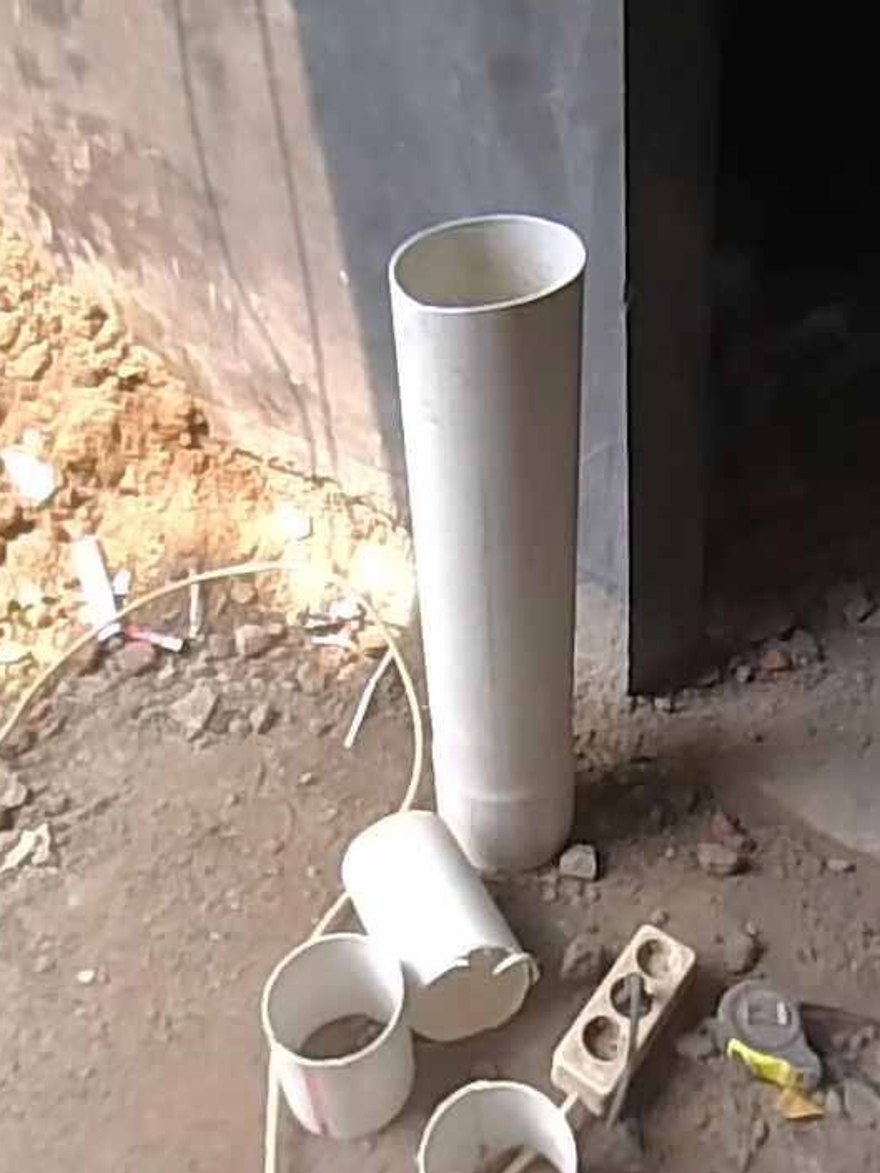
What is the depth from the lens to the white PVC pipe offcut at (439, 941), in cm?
103.6
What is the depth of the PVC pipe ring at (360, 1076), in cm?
93.4
